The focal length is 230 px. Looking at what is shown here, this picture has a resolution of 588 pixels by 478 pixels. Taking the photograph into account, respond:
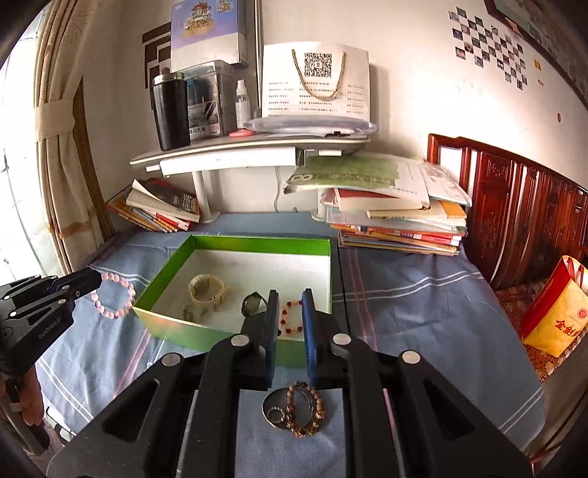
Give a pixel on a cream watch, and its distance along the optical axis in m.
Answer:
[205, 288], 0.379 m

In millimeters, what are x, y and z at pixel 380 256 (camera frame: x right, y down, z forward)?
(182, 35, 430)

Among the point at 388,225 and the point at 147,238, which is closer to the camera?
the point at 388,225

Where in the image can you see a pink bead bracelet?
[114,296]

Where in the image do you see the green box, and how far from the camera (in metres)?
(235,241), 0.418 metres

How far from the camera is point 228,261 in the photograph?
1.448 feet

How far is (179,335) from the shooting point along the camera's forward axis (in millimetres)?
268

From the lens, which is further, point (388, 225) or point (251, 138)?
point (388, 225)

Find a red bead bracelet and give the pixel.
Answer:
[290,316]

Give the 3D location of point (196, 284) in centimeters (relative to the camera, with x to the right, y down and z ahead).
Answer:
(-16.2, 7.8, 35.9)

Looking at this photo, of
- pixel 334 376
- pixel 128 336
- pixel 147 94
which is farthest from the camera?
pixel 147 94

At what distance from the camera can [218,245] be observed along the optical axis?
1.409 feet

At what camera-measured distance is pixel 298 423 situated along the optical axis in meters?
0.198

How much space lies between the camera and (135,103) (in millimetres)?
516

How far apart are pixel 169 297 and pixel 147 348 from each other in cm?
10.1

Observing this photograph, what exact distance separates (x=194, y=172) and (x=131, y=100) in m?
0.393

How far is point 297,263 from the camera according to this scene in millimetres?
419

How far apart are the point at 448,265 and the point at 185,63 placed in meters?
0.793

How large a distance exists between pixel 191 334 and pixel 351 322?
0.232 meters

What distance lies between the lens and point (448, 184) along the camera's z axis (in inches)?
14.90

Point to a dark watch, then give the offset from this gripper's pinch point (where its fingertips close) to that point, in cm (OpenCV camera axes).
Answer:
[251, 303], offset (-6.2, 6.5, 21.4)

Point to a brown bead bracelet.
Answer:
(307, 408)

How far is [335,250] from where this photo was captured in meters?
0.469
